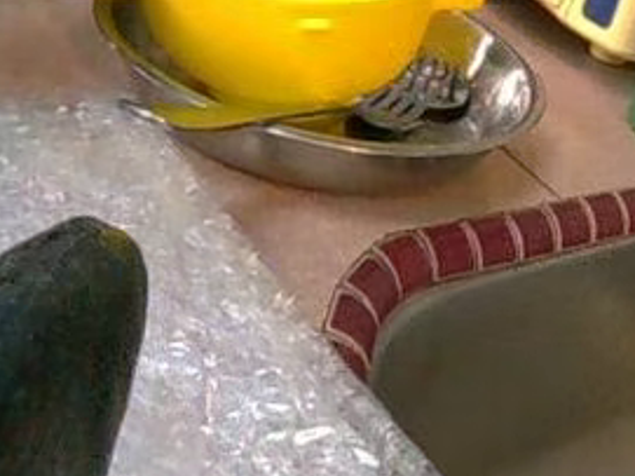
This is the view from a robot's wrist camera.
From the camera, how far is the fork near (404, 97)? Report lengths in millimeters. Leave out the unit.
353
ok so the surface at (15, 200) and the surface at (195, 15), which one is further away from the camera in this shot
surface at (195, 15)
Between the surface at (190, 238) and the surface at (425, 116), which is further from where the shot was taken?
surface at (425, 116)
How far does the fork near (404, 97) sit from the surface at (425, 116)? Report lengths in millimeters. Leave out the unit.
12
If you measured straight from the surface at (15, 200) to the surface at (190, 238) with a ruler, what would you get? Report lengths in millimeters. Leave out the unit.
46
